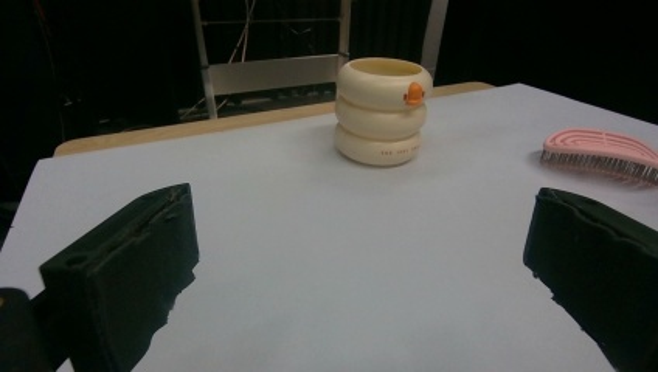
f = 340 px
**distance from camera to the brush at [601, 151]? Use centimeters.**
36.2 centimeters from the camera.

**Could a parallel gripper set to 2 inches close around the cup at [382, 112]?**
No

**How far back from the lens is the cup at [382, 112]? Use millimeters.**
Roughly 341 millimeters from the viewpoint.

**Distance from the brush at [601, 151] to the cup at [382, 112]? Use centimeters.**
Approximately 24.5 centimeters.

